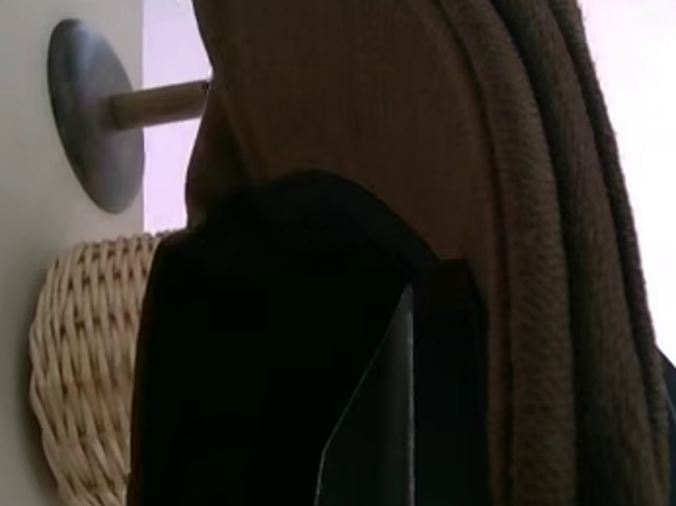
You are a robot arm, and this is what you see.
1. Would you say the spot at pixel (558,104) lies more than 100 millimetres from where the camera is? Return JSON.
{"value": false}
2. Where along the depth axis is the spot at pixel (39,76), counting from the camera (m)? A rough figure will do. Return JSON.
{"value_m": 0.53}
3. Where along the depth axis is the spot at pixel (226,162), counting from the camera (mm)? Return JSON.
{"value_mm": 166}
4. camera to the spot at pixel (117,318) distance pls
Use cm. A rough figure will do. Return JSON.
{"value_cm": 44}
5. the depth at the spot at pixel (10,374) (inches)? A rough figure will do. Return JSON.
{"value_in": 17}
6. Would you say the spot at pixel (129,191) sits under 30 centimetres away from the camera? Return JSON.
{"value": false}
